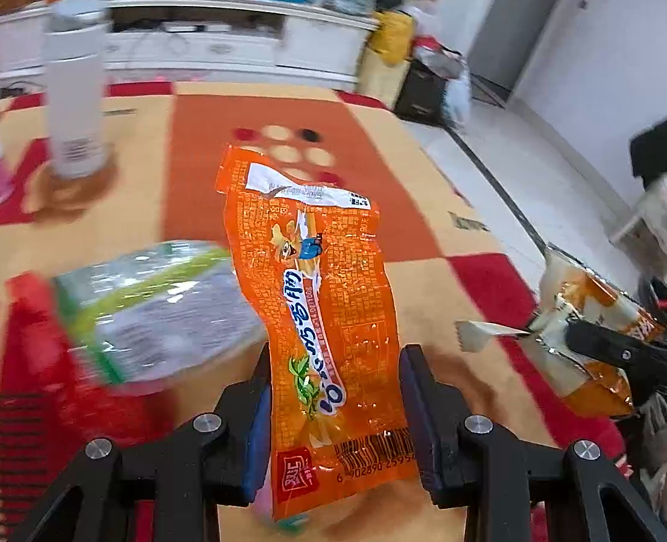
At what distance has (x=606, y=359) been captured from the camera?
0.159 meters

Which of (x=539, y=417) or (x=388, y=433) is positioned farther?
(x=539, y=417)

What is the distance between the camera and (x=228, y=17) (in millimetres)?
1476

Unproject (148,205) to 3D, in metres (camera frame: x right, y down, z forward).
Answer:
(-0.165, -0.057, 0.299)

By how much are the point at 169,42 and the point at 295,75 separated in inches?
25.20

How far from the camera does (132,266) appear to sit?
0.612 ft

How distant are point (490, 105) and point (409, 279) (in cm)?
321.7

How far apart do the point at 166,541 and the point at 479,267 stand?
0.368 metres

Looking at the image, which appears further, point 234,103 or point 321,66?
point 321,66

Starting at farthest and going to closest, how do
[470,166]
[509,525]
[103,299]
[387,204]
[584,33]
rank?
[584,33], [470,166], [387,204], [103,299], [509,525]

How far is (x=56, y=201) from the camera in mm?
271

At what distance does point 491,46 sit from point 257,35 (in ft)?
10.316

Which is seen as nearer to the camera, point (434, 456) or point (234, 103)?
point (434, 456)

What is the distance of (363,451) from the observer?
105 mm

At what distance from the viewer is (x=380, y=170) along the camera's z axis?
43.9cm

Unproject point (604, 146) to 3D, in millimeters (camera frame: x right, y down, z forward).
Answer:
(2087, -956, 2193)

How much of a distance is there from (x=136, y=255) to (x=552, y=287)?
0.830ft

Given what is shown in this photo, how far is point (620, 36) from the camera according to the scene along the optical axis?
5.873ft

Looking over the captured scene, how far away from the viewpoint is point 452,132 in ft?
6.582

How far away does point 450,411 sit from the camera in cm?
8.3

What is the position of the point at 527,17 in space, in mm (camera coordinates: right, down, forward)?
(2136, -2818, 2996)

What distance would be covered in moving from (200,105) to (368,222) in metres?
0.409

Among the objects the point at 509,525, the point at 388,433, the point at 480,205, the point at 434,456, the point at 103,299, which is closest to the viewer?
the point at 509,525
